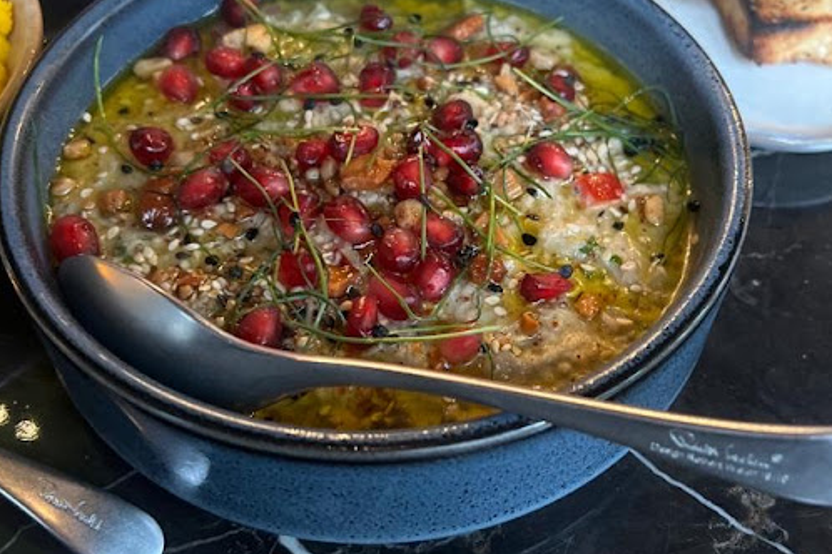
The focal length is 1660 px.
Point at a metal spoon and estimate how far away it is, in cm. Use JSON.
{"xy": [640, 429], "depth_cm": 29.9}
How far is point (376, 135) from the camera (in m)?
0.393
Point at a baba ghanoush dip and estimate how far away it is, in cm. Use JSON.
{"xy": [390, 191], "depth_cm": 38.4}
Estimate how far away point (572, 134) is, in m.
0.393
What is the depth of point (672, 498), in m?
0.357
